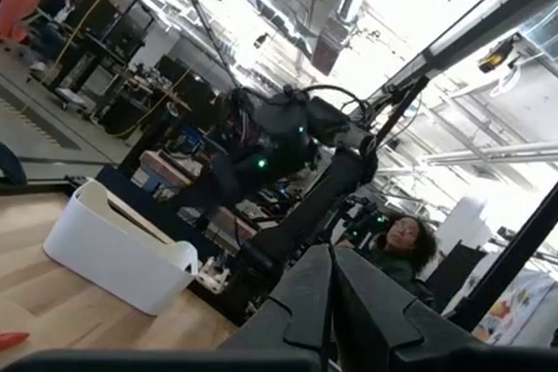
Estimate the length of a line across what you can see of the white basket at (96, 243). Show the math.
Actual size ≈ 17.7 cm
Edge pixels: (64, 213), (180, 290)
Apparent size = sqrt((180 - 64)^2 + (290 - 213)^2) = 139 px
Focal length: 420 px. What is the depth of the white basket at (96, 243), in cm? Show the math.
Depth = focal length * actual size / apparent size = 420 * 17.7 / 139 = 53.5 cm
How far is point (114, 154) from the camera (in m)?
4.713
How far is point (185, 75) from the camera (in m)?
4.891
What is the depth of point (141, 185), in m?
1.836
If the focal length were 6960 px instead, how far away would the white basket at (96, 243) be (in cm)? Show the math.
Depth = focal length * actual size / apparent size = 6960 * 17.7 / 139 = 886.3 cm
